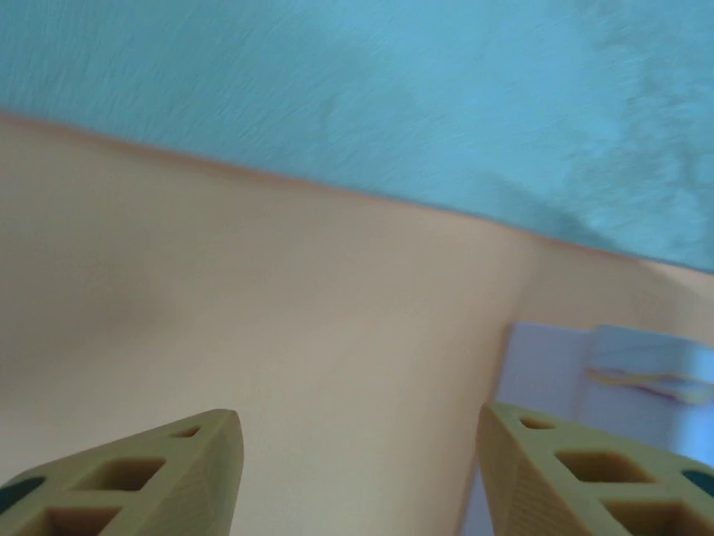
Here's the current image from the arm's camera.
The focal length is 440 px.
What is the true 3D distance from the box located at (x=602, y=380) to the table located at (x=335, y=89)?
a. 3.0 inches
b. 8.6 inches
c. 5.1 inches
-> c
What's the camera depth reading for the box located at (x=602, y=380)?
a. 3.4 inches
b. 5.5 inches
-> b
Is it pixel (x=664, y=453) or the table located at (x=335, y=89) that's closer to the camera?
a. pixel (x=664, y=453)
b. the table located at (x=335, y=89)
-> a
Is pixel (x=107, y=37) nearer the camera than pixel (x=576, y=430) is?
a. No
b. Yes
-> a
